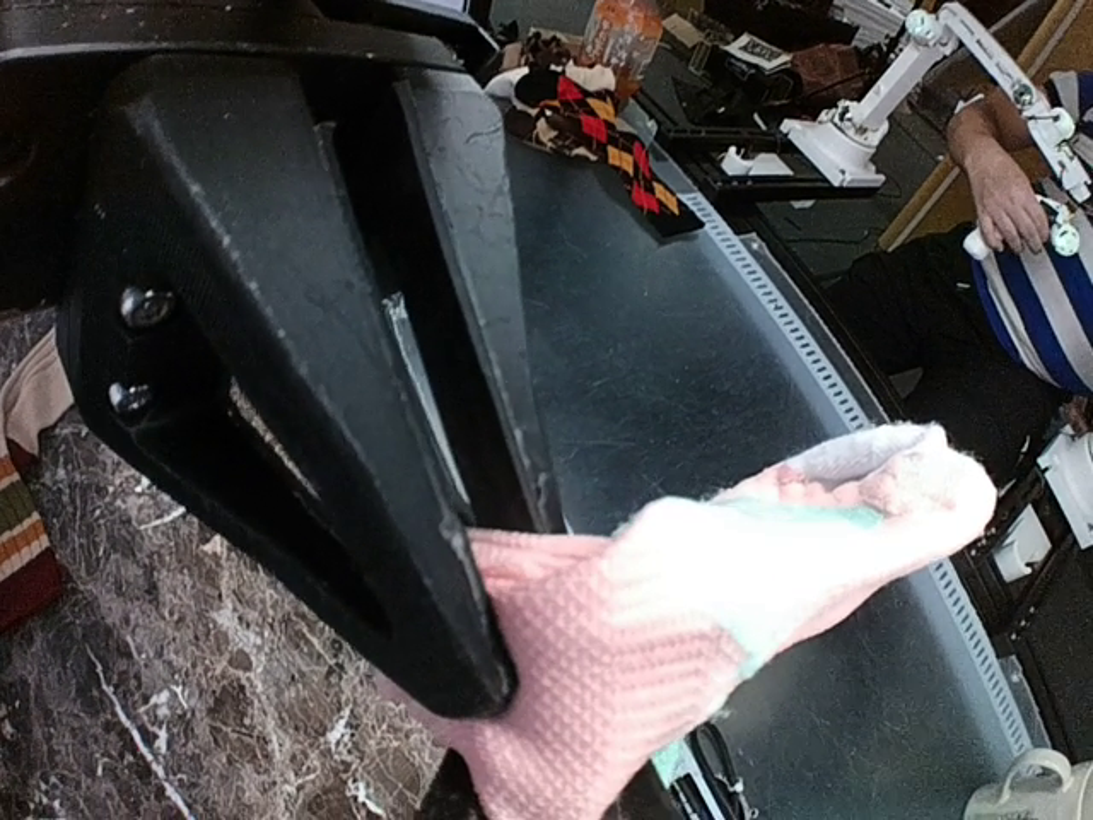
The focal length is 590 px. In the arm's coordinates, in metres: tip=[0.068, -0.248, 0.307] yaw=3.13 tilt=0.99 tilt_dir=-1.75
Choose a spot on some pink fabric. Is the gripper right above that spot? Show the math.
Pink fabric: at (636, 627)
Going straight down, the gripper lands at: (546, 722)
Offset right in the image: about -0.002 m
Offset up in the image: about 0.008 m
Image right, in the arm's axes = (cos(yaw), sin(yaw)) = (cos(3.13), sin(3.13)) = (-1.000, 0.012)
Image up, in the arm's axes = (-sin(yaw), cos(yaw)) = (-0.012, -1.000)
Move = offset right * image right + offset up * image up = -0.002 * (-1.000, 0.012) + 0.008 * (-0.012, -1.000) = (0.002, -0.008) m
Goal = tip + move = (0.068, -0.248) + (0.002, -0.008) = (0.070, -0.256) m
Distance to move = sqrt(0.002^2 + (-0.008)^2) = 0.008 m
Lined up (within 0.02 m)? 0.008 < 0.02, so yes
